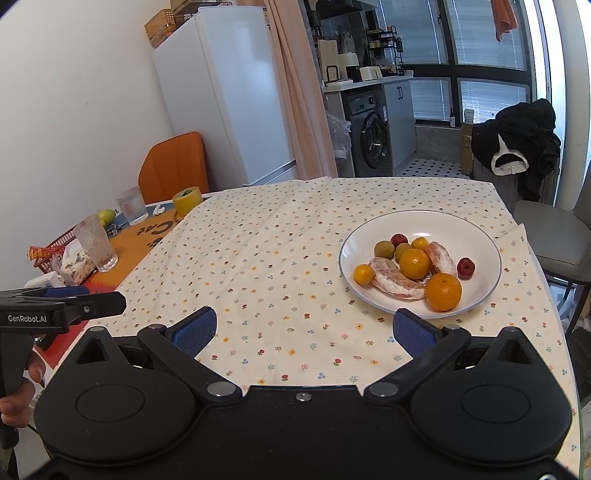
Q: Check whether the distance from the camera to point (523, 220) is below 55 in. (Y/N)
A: Y
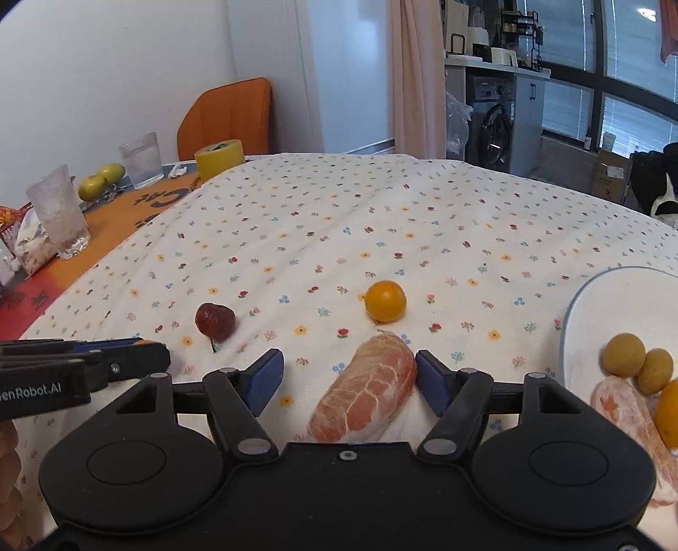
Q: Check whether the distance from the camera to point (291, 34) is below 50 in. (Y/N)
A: Y
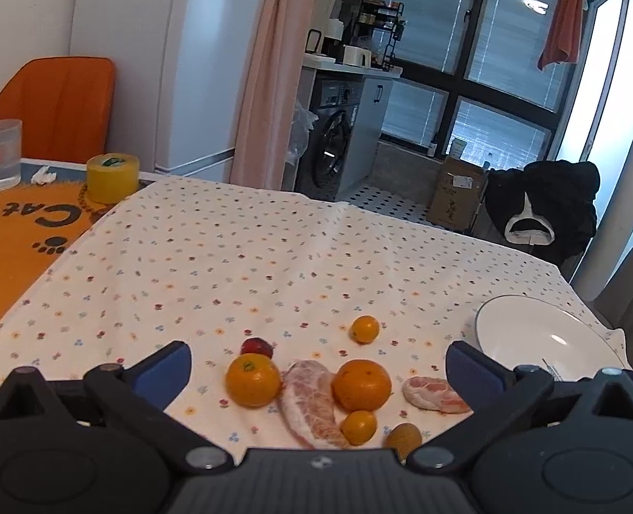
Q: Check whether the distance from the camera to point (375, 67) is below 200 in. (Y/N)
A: Y
